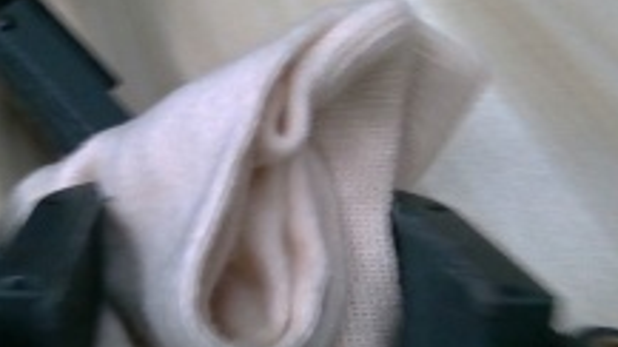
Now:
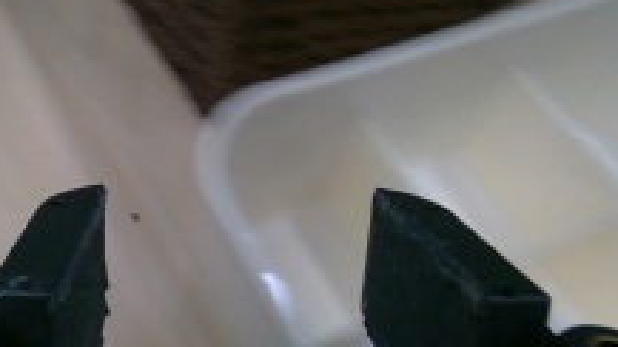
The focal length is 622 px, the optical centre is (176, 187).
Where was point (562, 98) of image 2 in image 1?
out of view
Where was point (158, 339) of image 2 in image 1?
out of view
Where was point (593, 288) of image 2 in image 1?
out of view
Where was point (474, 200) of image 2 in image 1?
out of view
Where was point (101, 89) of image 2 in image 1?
out of view
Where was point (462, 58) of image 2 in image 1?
out of view
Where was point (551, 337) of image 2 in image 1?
on the gripper
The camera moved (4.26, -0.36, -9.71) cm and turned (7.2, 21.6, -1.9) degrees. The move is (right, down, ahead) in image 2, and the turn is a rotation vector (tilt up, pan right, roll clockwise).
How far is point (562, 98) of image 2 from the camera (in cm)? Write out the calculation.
Match in image 1: out of view, so can't triangulate
Depth by eye ≈ 21.9 cm
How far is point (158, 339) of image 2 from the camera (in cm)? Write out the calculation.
Match in image 1: out of view, so can't triangulate
Depth by eye ≈ 20.2 cm
